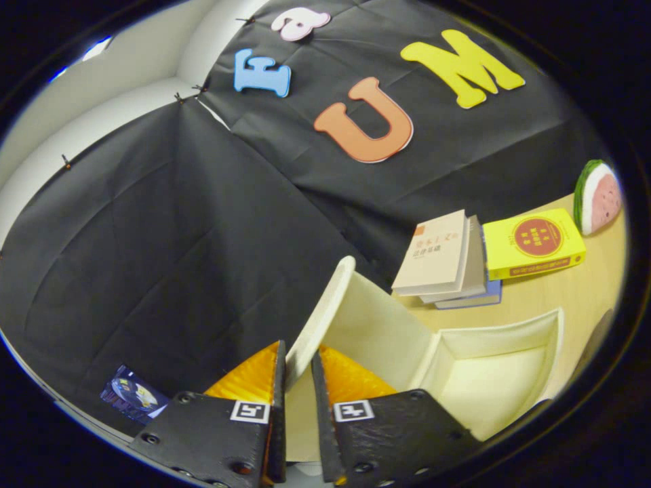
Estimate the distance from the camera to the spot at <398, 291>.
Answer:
Looks like 519 mm.
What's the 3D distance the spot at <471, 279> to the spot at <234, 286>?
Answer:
Looks like 784 mm.
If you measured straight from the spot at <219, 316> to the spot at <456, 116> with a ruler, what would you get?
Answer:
Best guess: 1178 mm.
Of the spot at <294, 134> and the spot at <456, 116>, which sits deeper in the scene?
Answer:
The spot at <294, 134> sits farther back.
